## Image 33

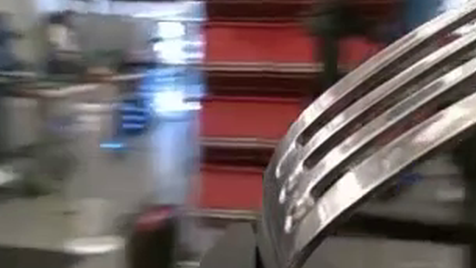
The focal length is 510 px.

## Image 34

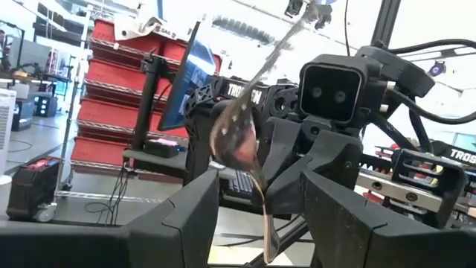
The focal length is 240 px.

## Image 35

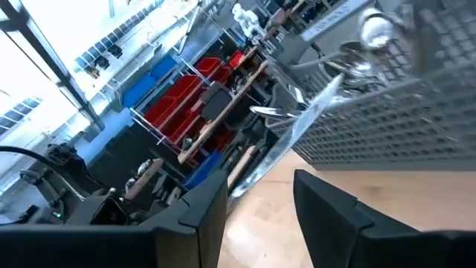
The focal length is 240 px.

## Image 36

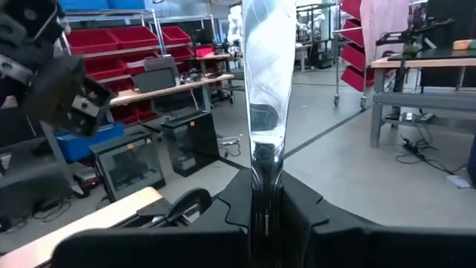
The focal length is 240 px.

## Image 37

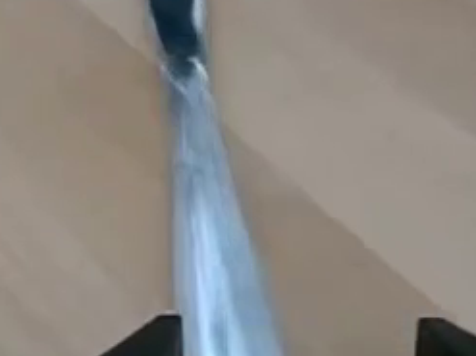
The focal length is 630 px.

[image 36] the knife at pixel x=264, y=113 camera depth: 0.08 meters.
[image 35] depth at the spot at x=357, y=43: 0.28 meters.
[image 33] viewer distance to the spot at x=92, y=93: 4.49 meters.
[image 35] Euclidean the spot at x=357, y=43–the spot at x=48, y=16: 3.67 meters.
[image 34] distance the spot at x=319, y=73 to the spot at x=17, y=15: 5.50 meters.
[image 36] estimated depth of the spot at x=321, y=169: 2.10 meters.
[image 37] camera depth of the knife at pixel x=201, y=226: 0.14 meters.
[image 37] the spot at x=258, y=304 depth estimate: 0.13 meters.
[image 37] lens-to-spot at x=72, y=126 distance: 0.17 meters.
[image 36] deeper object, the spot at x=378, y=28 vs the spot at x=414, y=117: The spot at x=378, y=28.
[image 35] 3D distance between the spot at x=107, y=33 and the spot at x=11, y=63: 1.35 meters.
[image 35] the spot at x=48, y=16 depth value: 2.78 meters.
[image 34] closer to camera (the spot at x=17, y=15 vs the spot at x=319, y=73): The spot at x=319, y=73.
